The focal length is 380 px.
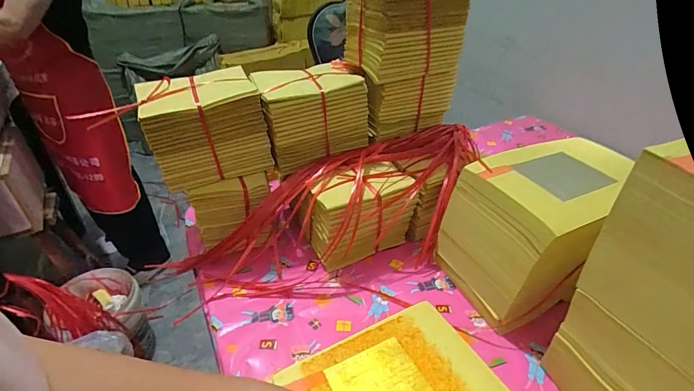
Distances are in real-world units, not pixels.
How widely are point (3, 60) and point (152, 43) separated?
3.210 ft

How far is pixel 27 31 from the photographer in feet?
3.514

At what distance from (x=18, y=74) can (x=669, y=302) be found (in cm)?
160.7

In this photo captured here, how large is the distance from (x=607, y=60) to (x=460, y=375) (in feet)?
4.083

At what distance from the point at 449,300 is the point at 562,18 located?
0.931 meters

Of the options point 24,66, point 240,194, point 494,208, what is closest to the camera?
point 494,208

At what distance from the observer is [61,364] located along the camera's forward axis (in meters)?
0.208

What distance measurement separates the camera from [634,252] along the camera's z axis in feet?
1.117

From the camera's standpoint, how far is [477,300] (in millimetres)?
555

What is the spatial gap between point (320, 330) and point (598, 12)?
117.5cm

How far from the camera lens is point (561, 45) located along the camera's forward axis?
3.758ft

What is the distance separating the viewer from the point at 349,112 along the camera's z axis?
60.9 cm

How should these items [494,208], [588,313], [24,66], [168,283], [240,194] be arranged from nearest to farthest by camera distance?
[588,313]
[494,208]
[240,194]
[24,66]
[168,283]

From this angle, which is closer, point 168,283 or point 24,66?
point 24,66

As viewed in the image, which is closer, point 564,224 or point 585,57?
point 564,224

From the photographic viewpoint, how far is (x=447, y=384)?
0.434 m

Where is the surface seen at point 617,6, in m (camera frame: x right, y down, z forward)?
(0.771, -0.537, 1.075)

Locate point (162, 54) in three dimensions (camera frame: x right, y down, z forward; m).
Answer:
(-1.010, -0.772, 2.064)

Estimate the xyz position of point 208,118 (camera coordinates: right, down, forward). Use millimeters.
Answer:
(-202, -112, 550)

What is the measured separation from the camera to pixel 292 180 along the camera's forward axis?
1.938 ft

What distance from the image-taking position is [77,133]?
4.002ft

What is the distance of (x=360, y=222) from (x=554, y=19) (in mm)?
910

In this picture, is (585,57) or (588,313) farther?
(585,57)
